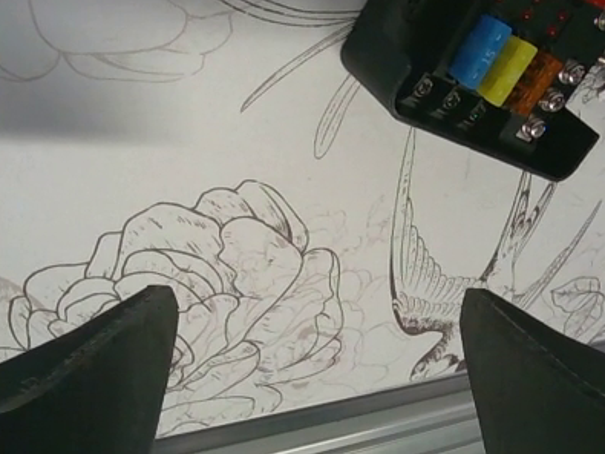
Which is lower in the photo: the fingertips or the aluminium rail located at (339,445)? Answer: the aluminium rail located at (339,445)
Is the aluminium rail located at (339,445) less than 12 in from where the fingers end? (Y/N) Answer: Y
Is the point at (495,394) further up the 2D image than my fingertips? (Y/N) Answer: N
